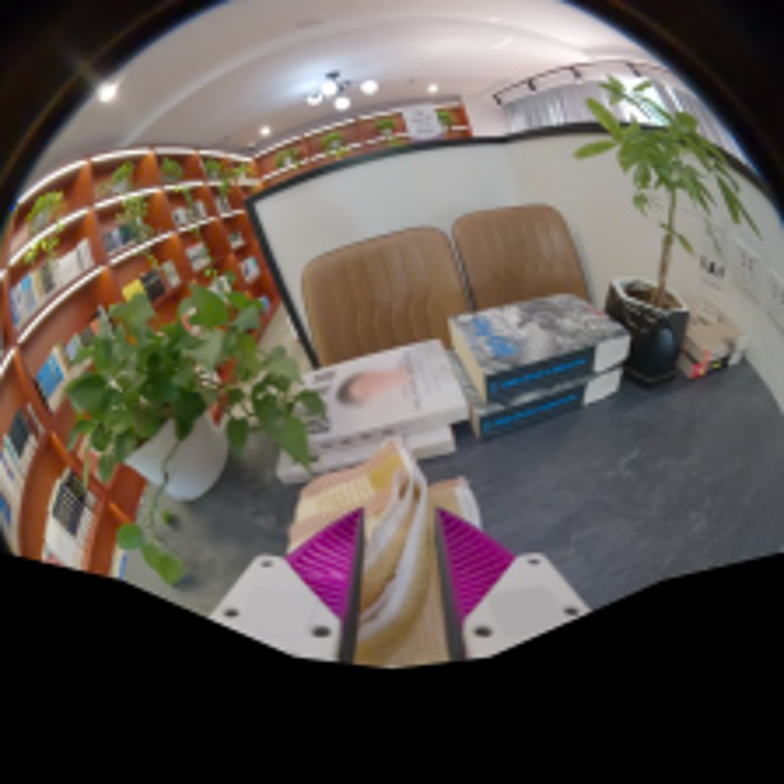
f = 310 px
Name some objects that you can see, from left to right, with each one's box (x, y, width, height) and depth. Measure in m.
1. white plant pot: [126, 416, 102, 84]; 0.369 m
2. white book: [276, 427, 179, 56]; 0.330 m
3. green leafy potted plant: [276, 147, 28, 21]; 3.238 m
4. brown wooden chair: [301, 228, 168, 136]; 0.754 m
5. white book: [304, 340, 165, 115]; 0.365 m
6. green leafy potted plant: [322, 130, 24, 31]; 3.196 m
7. thick gray book: [448, 294, 182, 108]; 0.310 m
8. brown wooden chair: [452, 206, 136, 106]; 0.812 m

